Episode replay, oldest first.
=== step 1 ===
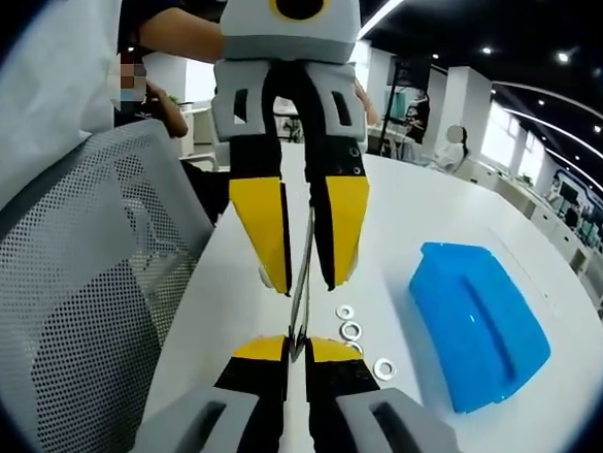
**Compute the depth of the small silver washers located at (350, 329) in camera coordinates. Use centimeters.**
Around 16.5 centimeters.

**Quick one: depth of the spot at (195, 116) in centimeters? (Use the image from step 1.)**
Around 316.1 centimeters.

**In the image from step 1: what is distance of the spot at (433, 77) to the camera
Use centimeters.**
Around 302.7 centimeters.

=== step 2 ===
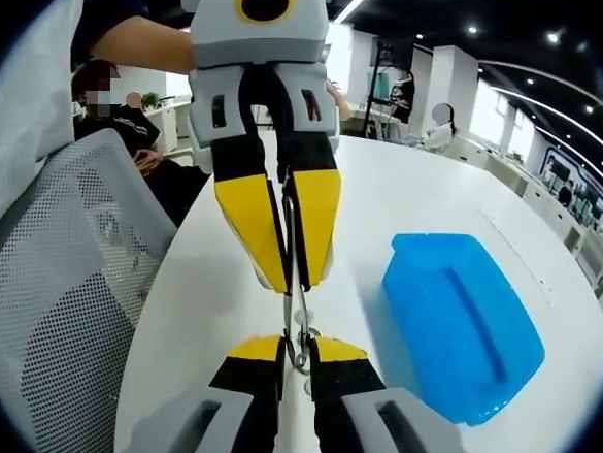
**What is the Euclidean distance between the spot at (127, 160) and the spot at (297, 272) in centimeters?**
Around 23.5 centimeters.

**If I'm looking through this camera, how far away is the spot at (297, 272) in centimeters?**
Around 8.8 centimeters.

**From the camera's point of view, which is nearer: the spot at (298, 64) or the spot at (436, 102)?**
The spot at (298, 64).

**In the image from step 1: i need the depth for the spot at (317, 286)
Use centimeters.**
Around 20.4 centimeters.

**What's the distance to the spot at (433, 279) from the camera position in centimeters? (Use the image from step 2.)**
Around 20.6 centimeters.

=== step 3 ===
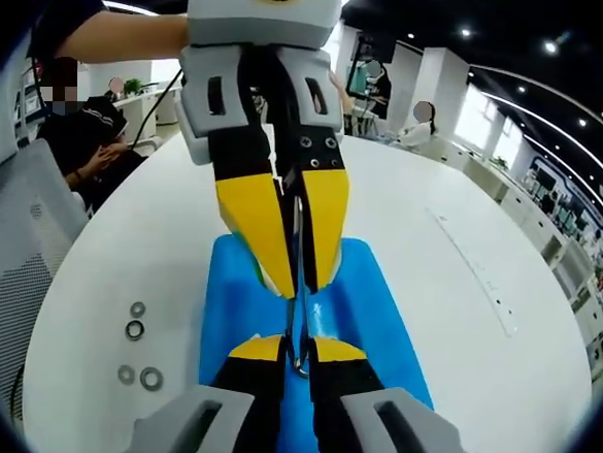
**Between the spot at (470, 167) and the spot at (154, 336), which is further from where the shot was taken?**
The spot at (470, 167).

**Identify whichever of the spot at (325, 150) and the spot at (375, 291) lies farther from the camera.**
The spot at (375, 291).

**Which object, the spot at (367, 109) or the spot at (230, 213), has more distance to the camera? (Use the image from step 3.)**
The spot at (367, 109).

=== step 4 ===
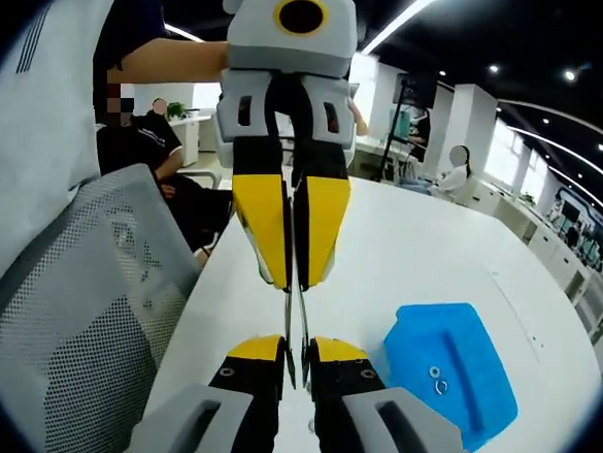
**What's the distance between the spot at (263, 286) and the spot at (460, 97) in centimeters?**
Around 477.9 centimeters.

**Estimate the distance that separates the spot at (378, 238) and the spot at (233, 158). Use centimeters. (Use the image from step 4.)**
Around 36.5 centimeters.

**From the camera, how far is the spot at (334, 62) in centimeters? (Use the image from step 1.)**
Around 10.5 centimeters.

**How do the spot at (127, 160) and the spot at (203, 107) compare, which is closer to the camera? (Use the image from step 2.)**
The spot at (203, 107).

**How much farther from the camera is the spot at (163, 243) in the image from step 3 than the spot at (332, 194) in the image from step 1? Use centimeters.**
11.3 centimeters.

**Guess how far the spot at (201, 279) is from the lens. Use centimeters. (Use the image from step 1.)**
Around 19.1 centimeters.

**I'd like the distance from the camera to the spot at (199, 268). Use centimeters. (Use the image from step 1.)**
Around 20.1 centimeters.

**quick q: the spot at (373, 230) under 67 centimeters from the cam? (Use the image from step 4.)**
Yes.

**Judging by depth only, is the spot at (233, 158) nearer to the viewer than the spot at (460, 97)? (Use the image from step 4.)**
Yes.

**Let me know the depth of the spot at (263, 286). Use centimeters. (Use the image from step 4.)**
Around 26.2 centimeters.

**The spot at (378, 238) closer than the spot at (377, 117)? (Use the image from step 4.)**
Yes.

